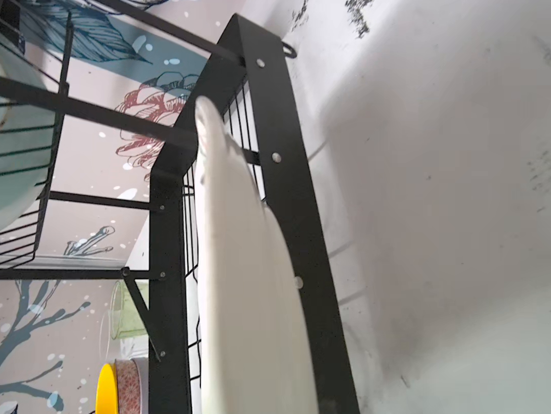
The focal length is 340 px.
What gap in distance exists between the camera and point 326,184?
29.9 cm

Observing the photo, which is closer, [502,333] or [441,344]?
[502,333]

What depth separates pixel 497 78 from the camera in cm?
18.7

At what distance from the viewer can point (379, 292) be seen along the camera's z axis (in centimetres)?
23.5

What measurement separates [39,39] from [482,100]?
0.584 m

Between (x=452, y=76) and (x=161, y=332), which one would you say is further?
(x=161, y=332)

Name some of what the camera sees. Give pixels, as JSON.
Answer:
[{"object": "flowered plate", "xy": [253, 303]}]

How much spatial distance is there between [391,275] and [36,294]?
3.003ft

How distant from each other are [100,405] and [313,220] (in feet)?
1.534

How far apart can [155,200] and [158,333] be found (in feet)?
0.582

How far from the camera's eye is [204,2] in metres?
0.520

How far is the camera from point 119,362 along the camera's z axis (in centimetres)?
48.7

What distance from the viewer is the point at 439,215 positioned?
20.5cm

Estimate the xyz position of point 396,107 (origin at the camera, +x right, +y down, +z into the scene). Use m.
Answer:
(0.087, -0.066, 0.245)

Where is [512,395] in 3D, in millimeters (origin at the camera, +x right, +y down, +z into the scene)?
(118, 88, 162)

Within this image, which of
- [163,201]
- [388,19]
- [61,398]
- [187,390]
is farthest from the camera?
[61,398]

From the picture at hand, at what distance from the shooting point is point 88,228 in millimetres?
838

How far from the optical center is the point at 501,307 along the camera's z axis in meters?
0.171
